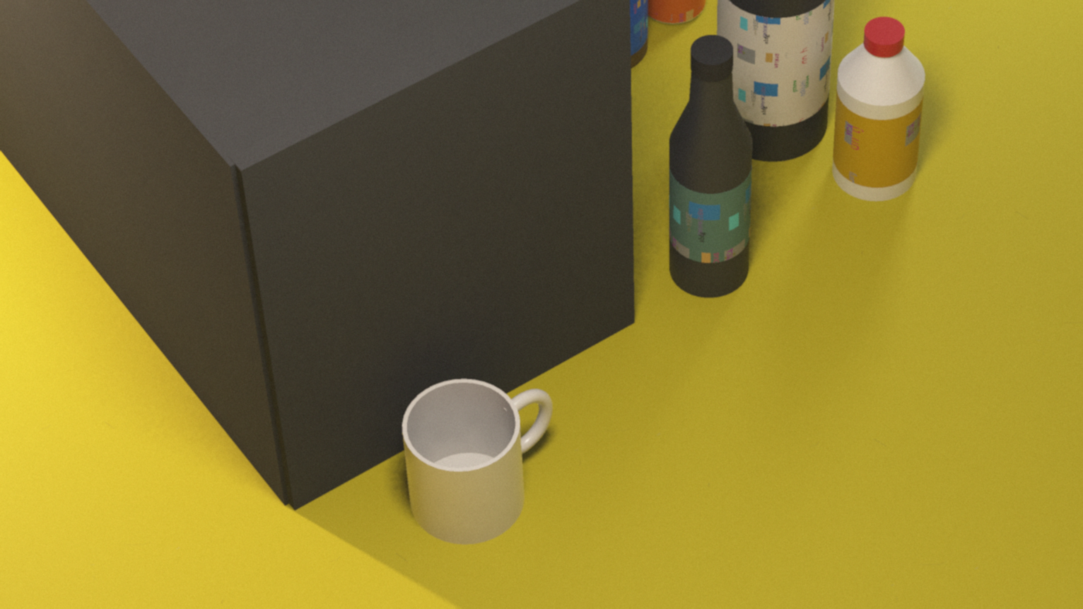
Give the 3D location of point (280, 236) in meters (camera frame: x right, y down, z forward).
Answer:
(-0.168, -0.044, 1.957)

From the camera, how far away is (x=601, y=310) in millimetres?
2228

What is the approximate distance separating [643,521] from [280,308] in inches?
12.58

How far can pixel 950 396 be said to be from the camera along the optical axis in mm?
2209

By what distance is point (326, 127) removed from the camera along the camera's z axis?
1915mm

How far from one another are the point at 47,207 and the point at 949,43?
0.728m

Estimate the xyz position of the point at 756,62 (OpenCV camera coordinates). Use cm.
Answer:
(16.1, -18.2, 228.8)

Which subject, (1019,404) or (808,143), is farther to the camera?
(808,143)

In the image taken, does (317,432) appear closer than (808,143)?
Yes

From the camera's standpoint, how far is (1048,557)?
2.114 meters

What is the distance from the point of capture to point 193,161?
1.960 meters

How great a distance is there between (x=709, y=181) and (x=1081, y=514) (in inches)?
13.88

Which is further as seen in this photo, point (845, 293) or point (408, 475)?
point (845, 293)

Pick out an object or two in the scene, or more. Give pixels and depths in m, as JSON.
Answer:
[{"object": "bottle", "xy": [710, 179], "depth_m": 2.180}]

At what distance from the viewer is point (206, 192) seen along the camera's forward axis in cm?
196.7

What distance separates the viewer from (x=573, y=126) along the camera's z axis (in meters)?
2.066

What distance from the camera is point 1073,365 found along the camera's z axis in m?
2.225

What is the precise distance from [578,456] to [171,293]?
313 mm
